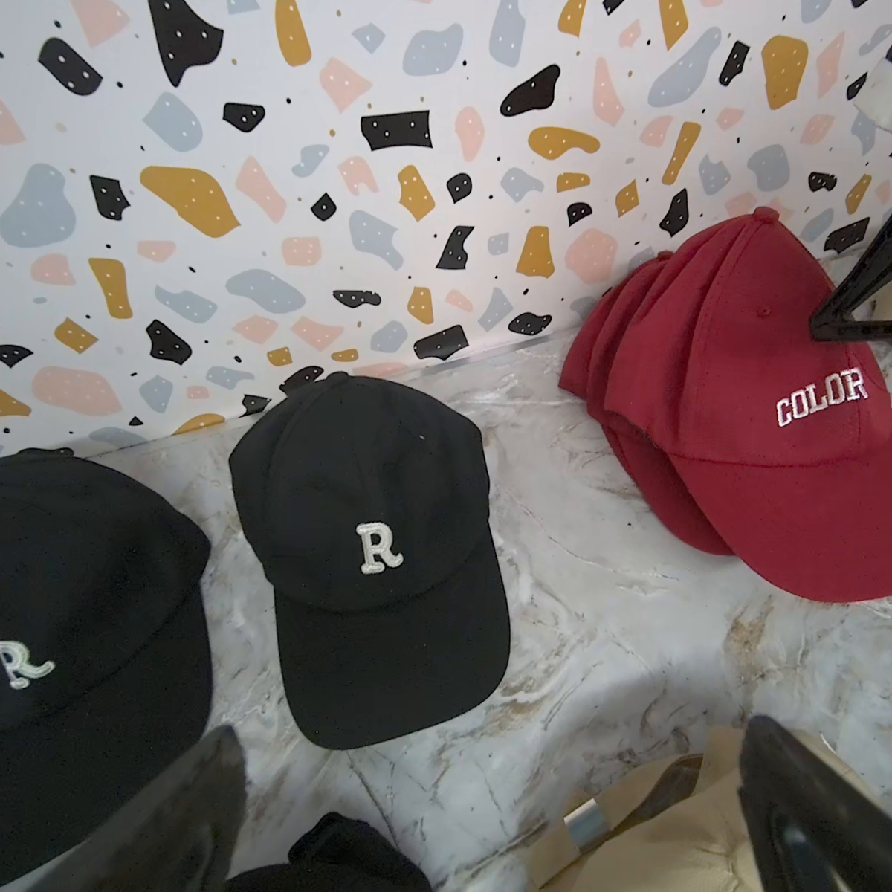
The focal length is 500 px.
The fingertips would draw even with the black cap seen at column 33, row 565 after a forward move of 18 cm.
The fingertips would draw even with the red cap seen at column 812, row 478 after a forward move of 21 cm.
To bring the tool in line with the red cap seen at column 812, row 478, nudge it right.
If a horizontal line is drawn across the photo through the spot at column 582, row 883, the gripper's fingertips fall above it.
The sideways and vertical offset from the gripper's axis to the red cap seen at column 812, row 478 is 20 cm to the right and 6 cm down.
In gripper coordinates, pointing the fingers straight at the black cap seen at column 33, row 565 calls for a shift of 28 cm to the left and 10 cm down.
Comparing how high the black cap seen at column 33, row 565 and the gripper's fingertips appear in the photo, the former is higher.
